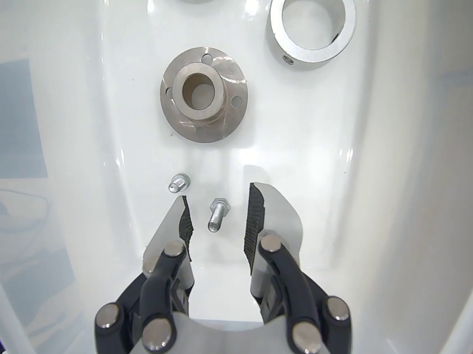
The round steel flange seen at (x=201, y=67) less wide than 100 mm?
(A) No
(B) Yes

B

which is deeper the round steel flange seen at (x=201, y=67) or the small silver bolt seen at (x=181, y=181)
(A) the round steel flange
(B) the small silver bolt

B

